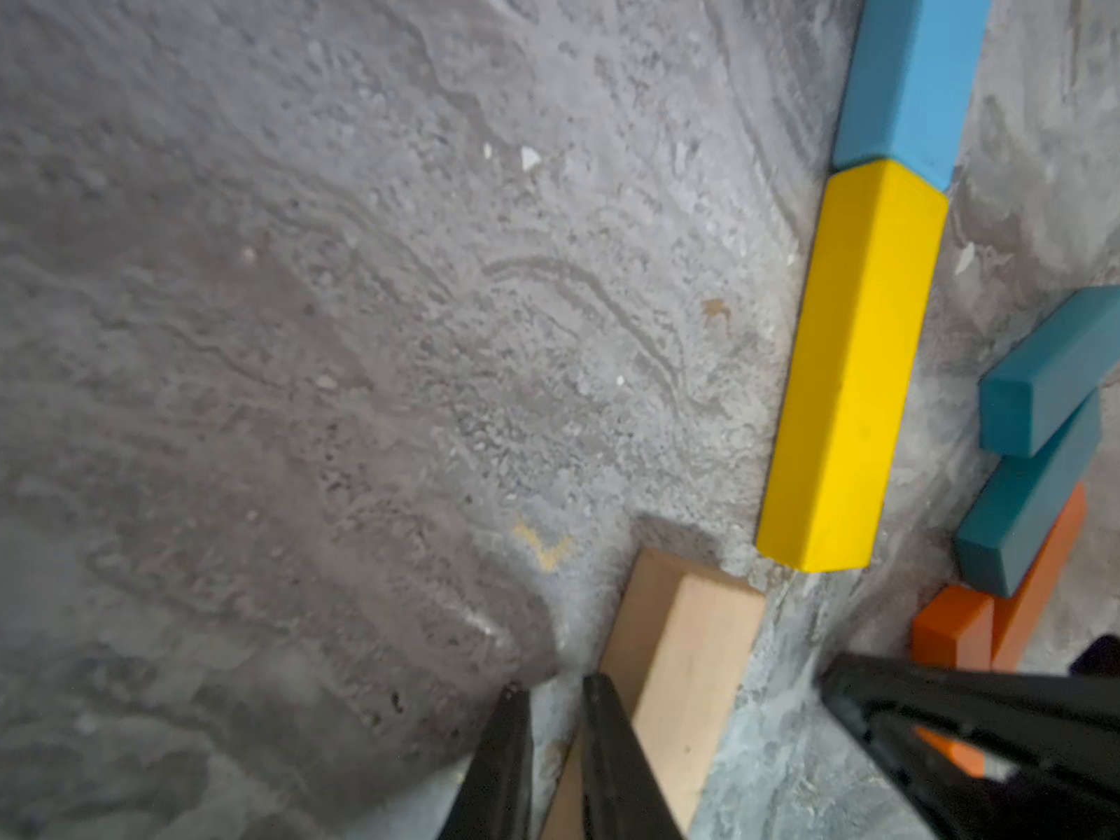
the yellow block at (883, 214), width
[m]
0.030
depth from camera for the yellow block at (883, 214)
[m]
0.104
How far off is the blue block at (920, 39) from whoever took this picture, in m?
0.101
Between the blue block at (920, 39) and the yellow block at (883, 214), how far is it, in m?
0.035
